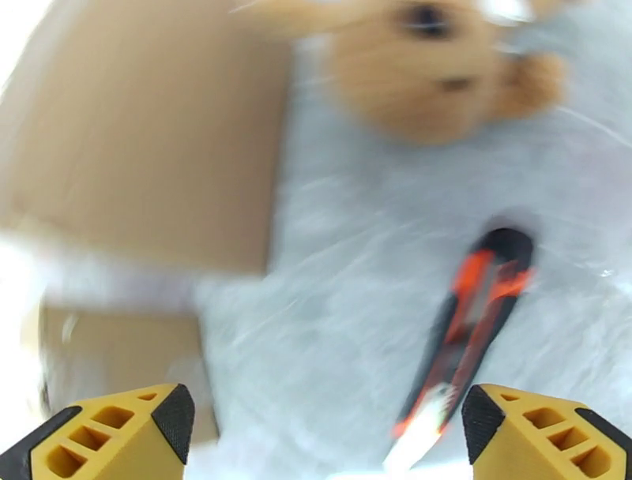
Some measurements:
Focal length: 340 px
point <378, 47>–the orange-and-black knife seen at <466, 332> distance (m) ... 0.15
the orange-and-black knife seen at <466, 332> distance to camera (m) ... 0.17
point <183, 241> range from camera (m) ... 0.19
